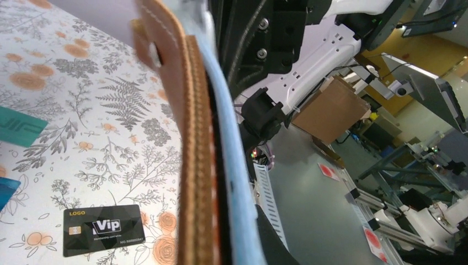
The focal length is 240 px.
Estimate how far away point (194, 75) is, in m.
0.078
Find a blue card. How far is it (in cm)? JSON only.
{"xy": [9, 184], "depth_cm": 25.4}
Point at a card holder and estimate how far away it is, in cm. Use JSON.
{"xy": [195, 215], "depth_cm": 5.4}
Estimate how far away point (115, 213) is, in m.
0.298
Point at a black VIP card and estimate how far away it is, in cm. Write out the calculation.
Location: (101, 228)
Opposite edges: (97, 207), (104, 249)
Apparent span = √((104 − 97)² + (249 − 207)²) = 43 px
True span ≈ 5.1 cm
Distance = focal length × true span / apparent span = 240 × 5.1 / 43 = 28.5 cm
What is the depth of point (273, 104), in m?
0.487
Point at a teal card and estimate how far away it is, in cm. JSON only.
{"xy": [21, 127], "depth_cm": 30.5}
